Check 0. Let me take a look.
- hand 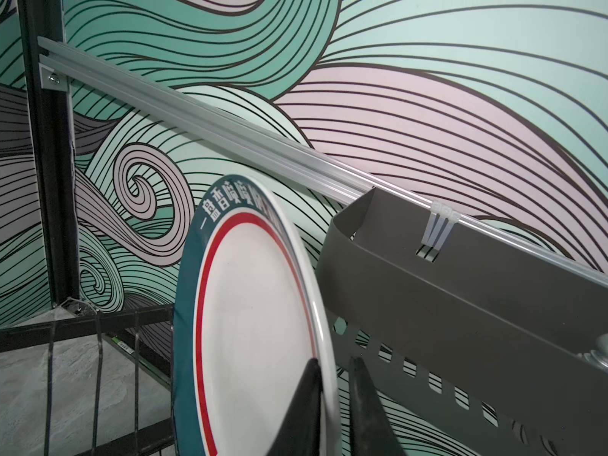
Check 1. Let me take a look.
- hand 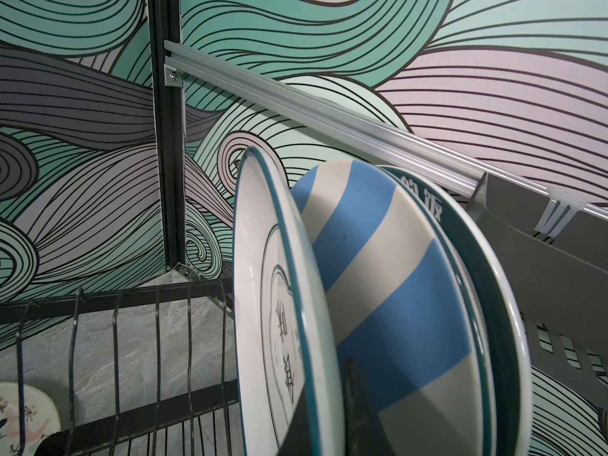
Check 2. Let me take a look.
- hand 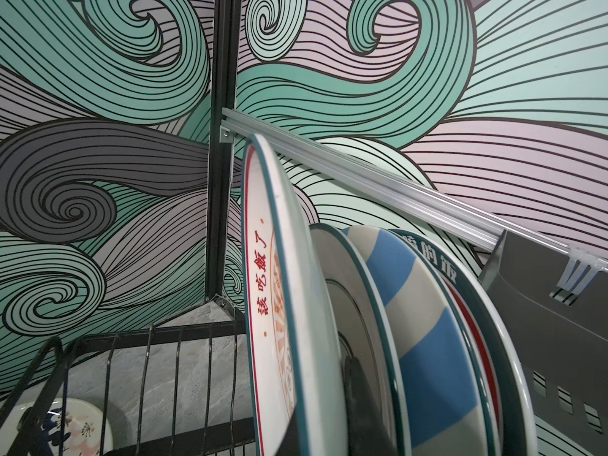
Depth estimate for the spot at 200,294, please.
~66.2 cm
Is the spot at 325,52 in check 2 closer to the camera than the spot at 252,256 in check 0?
no
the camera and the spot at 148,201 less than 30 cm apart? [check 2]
no
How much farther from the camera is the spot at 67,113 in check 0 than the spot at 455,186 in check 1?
19.9 cm
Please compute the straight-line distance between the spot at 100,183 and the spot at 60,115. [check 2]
~9.6 cm
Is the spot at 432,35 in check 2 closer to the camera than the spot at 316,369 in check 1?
no
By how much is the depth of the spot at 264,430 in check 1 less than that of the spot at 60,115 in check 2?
17.9 cm
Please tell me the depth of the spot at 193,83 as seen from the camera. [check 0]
~31.9 cm
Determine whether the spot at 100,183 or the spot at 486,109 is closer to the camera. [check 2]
the spot at 486,109
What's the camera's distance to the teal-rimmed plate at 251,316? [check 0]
~15.8 cm
